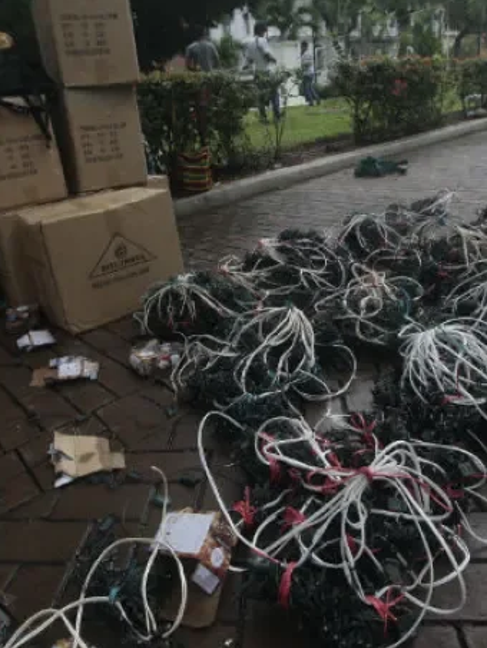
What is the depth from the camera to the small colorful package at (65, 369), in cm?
240.4
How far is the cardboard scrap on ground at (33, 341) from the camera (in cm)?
274.4
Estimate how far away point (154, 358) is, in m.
2.424
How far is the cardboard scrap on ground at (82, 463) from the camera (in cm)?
185.6
